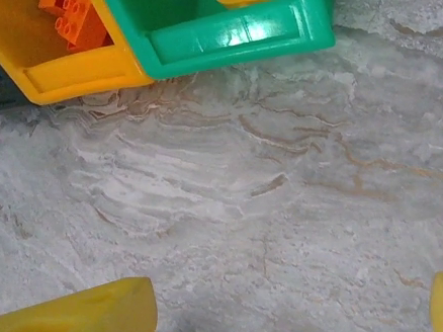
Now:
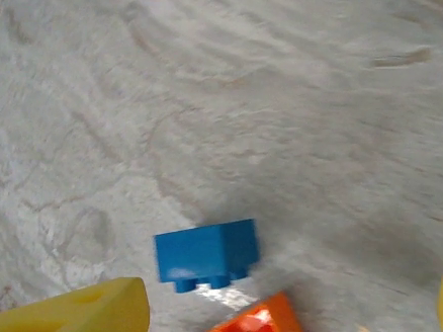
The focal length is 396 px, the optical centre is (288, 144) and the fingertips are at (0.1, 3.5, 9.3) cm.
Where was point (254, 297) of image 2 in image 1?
out of view
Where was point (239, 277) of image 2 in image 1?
out of view
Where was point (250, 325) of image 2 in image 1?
out of view
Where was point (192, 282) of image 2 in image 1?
out of view
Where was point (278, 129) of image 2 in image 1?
[201, 259]
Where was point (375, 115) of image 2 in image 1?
[260, 232]
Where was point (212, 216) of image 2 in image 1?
out of view
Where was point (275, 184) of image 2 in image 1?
[206, 303]
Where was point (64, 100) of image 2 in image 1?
[57, 275]
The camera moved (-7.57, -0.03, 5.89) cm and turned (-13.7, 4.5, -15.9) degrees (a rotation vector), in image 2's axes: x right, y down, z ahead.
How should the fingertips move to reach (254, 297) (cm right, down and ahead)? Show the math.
Match in image 1: out of view, so can't triangulate
Depth ≈ 17.6 cm
Right of the camera = (x - centre x) * depth / focal length = (254 - 288) * 17.6 / 396 = -1.5 cm
Down from the camera = (y - centre y) * depth / focal length = (297 - 144) * 17.6 / 396 = 6.8 cm
Offset = (right, down, depth) - fingertips = (-1.5, 6.8, 17.6) - (0.1, 3.5, 9.3) = (-1.6, 3.3, 8.3) cm
Between the fingers? no
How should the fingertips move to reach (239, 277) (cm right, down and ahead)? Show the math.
Match in image 1: out of view, so can't triangulate
Depth ≈ 16.5 cm
Right of the camera = (x - centre x) * depth / focal length = (239 - 288) * 16.5 / 396 = -2.0 cm
Down from the camera = (y - centre y) * depth / focal length = (277 - 144) * 16.5 / 396 = 5.5 cm
Offset = (right, down, depth) - fingertips = (-2.0, 5.5, 16.5) - (0.1, 3.5, 9.3) = (-2.1, 2.0, 7.2) cm
Between the fingers? no
